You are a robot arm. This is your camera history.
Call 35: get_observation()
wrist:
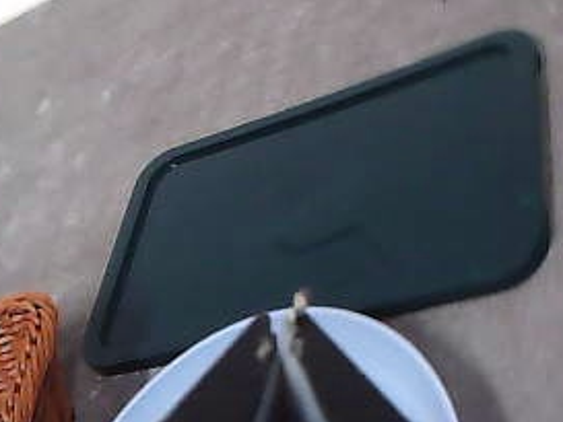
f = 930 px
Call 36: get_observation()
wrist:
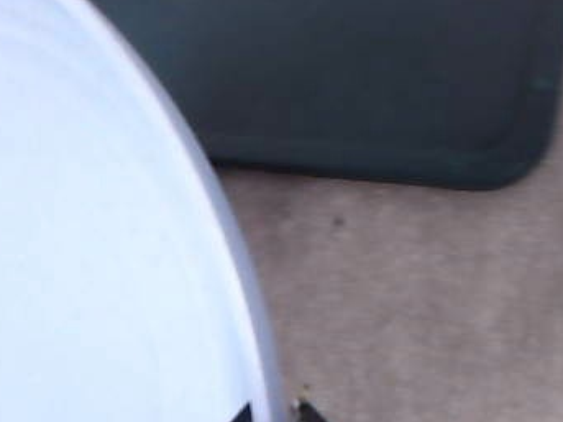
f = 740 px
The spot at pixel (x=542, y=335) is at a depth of 257 mm.
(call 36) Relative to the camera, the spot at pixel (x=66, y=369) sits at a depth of 183 mm.
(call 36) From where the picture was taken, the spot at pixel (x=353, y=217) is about 298 mm away.
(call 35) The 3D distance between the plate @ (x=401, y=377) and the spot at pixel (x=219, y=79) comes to 325 mm.
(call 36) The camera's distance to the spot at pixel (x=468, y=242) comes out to 277 mm.
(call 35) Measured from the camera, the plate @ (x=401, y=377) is 376 mm away.
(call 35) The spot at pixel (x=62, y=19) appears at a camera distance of 884 mm.
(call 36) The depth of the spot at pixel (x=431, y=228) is 284 mm.
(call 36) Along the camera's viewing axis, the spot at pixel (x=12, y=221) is 181 mm out.
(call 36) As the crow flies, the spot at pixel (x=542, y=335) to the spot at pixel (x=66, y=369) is 163 mm.
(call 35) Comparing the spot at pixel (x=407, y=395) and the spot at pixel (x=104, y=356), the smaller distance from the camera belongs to the spot at pixel (x=407, y=395).
